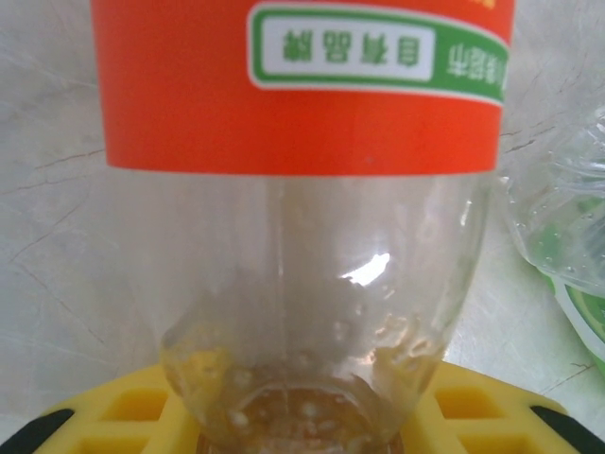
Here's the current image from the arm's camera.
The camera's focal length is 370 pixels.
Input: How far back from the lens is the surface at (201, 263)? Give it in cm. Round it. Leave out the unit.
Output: 6
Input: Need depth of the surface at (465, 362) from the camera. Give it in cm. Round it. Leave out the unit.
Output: 11
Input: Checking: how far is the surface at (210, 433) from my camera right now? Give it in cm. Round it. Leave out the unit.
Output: 6
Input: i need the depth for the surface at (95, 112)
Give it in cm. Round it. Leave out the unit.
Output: 8
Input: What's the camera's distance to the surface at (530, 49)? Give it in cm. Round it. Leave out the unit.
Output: 10
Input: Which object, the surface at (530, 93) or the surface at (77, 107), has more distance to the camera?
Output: surface at (530, 93)
